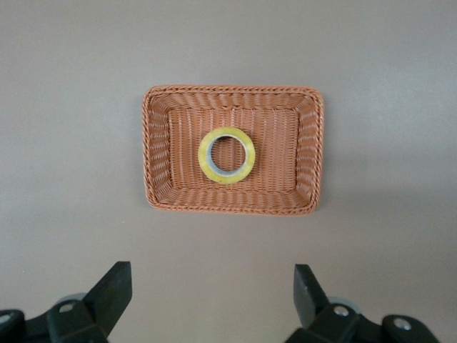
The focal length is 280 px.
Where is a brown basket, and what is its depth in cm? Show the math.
Position in the image: (281, 117)
Edge pixels: (144, 149), (322, 150)
Span in the image = √((322 − 144)² + (150 − 149)²) = 178 px
Real span ≈ 34.5 cm
Distance from the camera = focal length × real span / span in the image = 280 × 34.5 / 178 = 54.3 cm
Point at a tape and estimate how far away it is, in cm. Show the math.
Position in the image: (216, 174)
Edge pixels: (227, 126), (227, 184)
Span in the image = 184 − 126 = 58 px
Real span ≈ 11.4 cm
Distance from the camera = focal length × real span / span in the image = 280 × 11.4 / 58 = 55.0 cm
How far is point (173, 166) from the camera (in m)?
0.606
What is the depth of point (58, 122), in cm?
61.4
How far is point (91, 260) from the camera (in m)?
0.656
